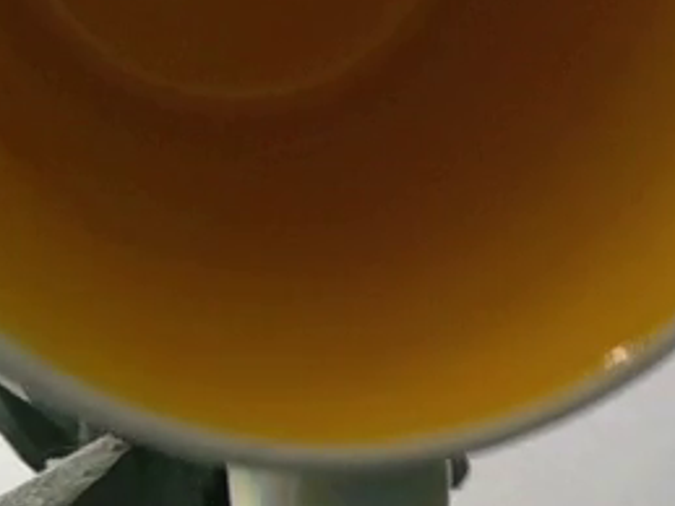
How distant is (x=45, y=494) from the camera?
114mm

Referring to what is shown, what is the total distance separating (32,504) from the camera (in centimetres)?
11.1

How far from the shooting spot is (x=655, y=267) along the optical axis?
102 millimetres

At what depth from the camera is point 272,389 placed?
0.100 meters

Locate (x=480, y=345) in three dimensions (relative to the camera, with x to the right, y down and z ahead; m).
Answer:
(0.014, 0.009, 0.105)

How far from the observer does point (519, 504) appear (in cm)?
71.1

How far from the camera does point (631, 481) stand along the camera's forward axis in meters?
0.699

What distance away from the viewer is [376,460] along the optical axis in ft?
0.290

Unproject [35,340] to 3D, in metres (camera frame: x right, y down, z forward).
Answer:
(-0.023, 0.007, 0.090)

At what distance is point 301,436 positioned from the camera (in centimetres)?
9.1

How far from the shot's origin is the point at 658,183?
110mm

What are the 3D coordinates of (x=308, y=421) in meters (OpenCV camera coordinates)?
(-0.002, 0.014, 0.094)
